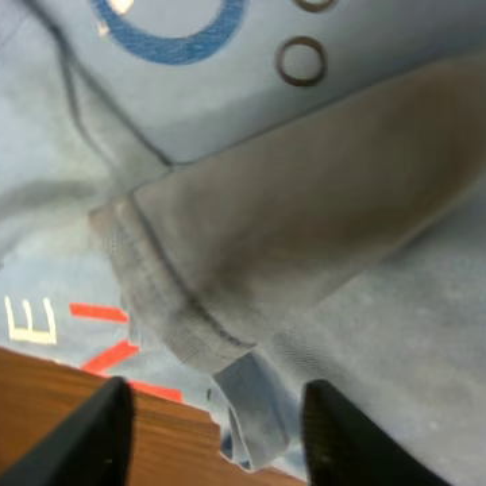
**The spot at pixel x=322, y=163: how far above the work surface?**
It's 0.028 m up.

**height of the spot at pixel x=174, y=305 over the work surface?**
It's 0.057 m up.

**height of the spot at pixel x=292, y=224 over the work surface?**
Its height is 0.040 m.

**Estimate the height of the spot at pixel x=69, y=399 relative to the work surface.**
Its height is 0.000 m.

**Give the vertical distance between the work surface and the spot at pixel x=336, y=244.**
It's 0.039 m up.

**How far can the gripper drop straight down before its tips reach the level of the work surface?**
I'd estimate 0.072 m.

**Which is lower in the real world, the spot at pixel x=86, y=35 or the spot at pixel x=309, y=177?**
It's the spot at pixel x=86, y=35.

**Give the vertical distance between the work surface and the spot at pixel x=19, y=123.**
Its height is 0.016 m.

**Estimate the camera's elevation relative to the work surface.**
The camera is at 0.139 m.

